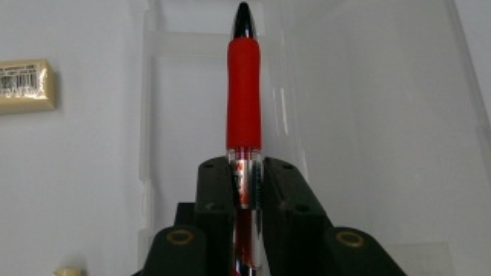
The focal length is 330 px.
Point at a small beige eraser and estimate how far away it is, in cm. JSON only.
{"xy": [12, 83], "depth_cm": 15.4}
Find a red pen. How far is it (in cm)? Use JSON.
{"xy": [241, 131], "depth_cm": 8.8}
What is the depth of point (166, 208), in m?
0.159
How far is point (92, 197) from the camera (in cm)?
15.6
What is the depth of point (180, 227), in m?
0.070
